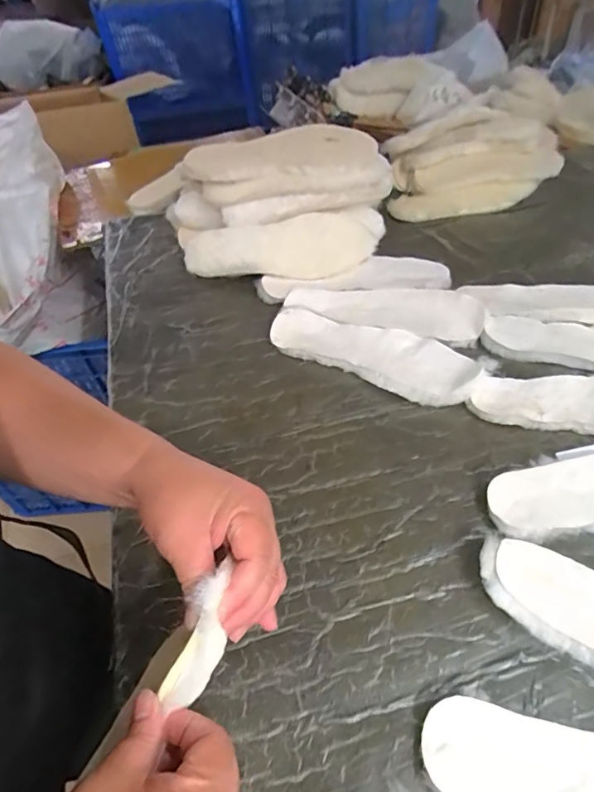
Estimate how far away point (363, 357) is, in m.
0.595
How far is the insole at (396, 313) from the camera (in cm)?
66.1
